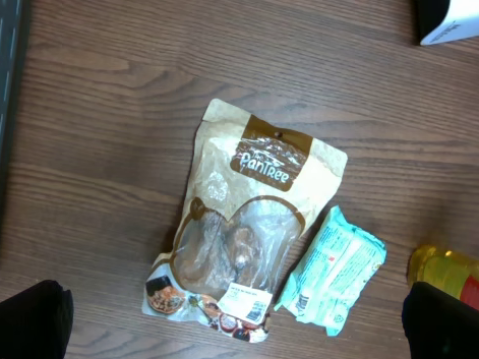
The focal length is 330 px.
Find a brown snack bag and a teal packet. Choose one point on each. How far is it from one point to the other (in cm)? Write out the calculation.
Brown snack bag: pixel (266, 171), depth ≈ 33.7 cm
Teal packet: pixel (341, 262), depth ≈ 33.9 cm
Offset across the image ≈ 12.1 cm
Depth offset = 33.9 - 33.7 = 0.2 cm
Distance = √(offset across the image² + depth offset²) = √(12.1² + 0.2²) = 12.1 cm
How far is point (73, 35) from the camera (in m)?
0.326
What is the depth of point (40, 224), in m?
0.341
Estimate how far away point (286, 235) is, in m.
0.341
